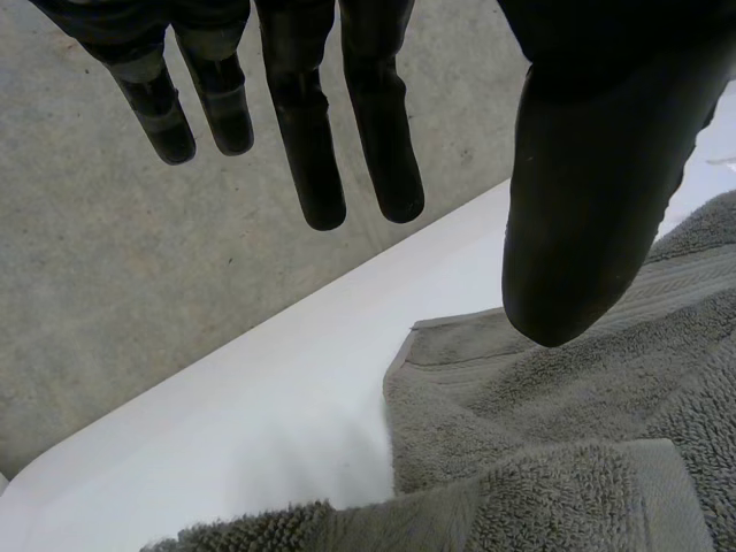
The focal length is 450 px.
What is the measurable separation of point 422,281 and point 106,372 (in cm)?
42.0

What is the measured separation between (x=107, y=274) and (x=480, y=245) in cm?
47.1

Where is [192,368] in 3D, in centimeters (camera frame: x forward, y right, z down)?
(59.9, -23.5, 11.8)

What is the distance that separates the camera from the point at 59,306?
545 millimetres

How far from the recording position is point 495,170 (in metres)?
0.788

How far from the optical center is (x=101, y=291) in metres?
0.562

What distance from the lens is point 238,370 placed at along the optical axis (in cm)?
53.2

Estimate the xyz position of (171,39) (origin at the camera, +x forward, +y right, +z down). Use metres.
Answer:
(0.557, -0.245, -0.299)

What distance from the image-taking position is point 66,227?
0.537 metres

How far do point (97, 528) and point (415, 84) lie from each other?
677mm

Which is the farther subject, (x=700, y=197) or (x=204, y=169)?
(x=204, y=169)

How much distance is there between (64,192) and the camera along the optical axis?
0.532m

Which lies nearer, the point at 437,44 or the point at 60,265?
the point at 60,265

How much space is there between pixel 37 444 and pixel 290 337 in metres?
0.340

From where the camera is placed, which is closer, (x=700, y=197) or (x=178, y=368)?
(x=700, y=197)

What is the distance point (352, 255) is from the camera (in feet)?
2.291

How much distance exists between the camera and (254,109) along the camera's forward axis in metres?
0.608
